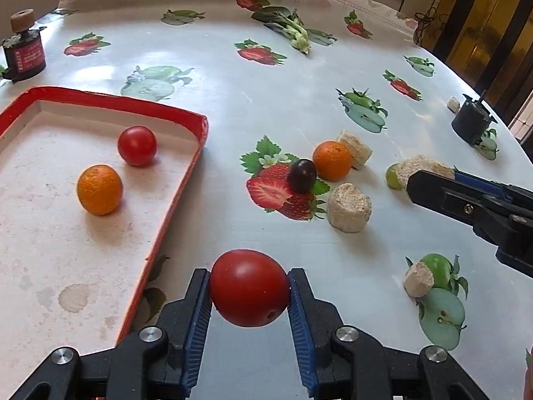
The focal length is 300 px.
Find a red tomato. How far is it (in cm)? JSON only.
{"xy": [249, 287], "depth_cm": 10.3}
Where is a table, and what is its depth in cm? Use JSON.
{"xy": [263, 104], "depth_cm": 32.3}
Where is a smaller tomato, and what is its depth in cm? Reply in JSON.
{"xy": [137, 145], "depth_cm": 21.7}
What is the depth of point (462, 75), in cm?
110.1
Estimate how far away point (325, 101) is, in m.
0.358
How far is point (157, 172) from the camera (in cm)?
23.4
